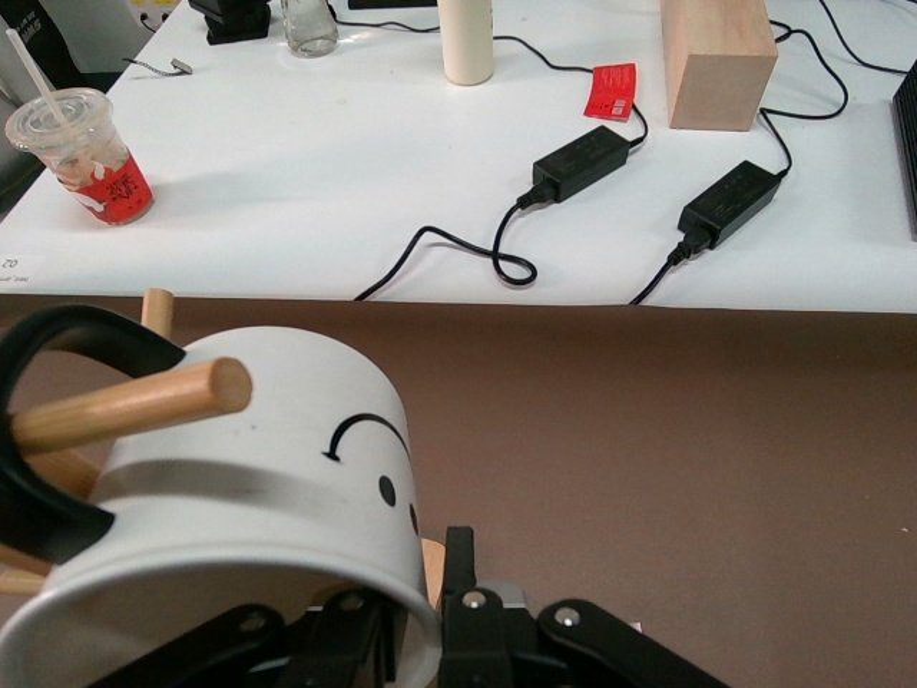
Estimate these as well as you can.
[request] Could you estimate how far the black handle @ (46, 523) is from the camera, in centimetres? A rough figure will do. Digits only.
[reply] 10
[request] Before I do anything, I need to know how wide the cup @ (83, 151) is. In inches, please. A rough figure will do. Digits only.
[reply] 3
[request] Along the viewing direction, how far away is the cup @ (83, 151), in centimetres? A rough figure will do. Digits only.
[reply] 56
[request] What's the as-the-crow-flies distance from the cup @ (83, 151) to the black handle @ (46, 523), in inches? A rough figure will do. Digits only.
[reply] 23
